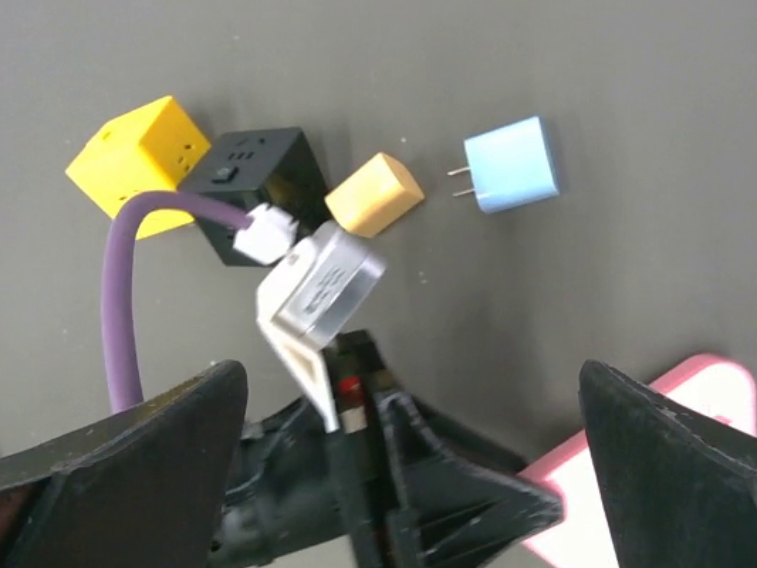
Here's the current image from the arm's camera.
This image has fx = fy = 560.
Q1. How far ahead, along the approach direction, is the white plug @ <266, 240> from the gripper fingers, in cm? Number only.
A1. 9.0

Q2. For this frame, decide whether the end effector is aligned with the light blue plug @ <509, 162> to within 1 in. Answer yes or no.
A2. no

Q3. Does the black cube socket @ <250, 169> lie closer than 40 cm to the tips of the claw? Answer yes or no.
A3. yes

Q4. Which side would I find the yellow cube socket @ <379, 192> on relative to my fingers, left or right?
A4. left

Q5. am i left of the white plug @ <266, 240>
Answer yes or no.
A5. no

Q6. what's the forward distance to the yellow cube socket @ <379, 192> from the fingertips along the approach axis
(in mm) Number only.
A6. 160

